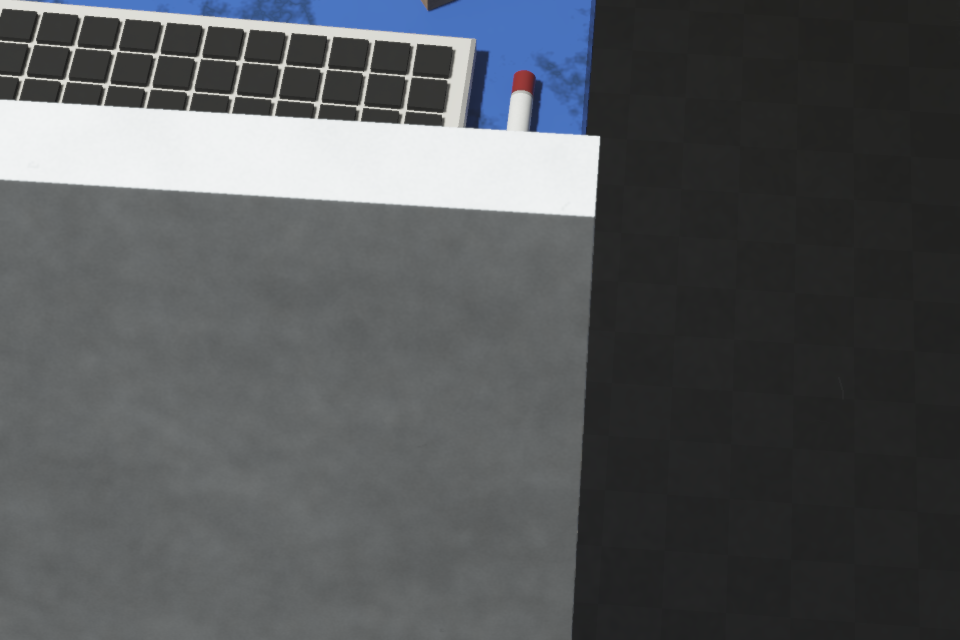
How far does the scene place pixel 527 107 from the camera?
1.001m

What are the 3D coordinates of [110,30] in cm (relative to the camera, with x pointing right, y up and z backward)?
(-16.7, 13.1, -101.7)

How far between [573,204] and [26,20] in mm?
616

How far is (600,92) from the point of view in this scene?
177.5 centimetres

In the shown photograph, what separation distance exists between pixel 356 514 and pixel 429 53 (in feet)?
1.507

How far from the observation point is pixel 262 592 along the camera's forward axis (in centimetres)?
62.7

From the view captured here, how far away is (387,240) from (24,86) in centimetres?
56.8

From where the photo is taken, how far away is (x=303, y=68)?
1.004 meters

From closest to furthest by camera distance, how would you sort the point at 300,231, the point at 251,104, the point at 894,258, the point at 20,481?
the point at 300,231 → the point at 20,481 → the point at 251,104 → the point at 894,258

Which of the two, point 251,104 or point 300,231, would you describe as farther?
point 251,104

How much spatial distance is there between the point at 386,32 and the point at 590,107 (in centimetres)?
76.1

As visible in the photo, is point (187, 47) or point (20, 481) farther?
point (187, 47)

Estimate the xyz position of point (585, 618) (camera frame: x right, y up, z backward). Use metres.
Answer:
(0.072, -0.204, -1.541)

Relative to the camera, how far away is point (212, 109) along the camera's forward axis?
993mm

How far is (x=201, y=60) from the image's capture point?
1.007 m

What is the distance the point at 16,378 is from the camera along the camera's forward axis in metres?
0.534

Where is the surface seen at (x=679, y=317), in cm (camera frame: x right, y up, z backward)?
(14.7, 0.2, -166.6)

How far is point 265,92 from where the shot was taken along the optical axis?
997 millimetres

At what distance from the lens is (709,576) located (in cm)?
155.6

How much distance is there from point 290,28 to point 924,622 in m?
0.729

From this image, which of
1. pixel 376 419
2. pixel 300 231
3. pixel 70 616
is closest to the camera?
pixel 300 231

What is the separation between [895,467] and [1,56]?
809 mm
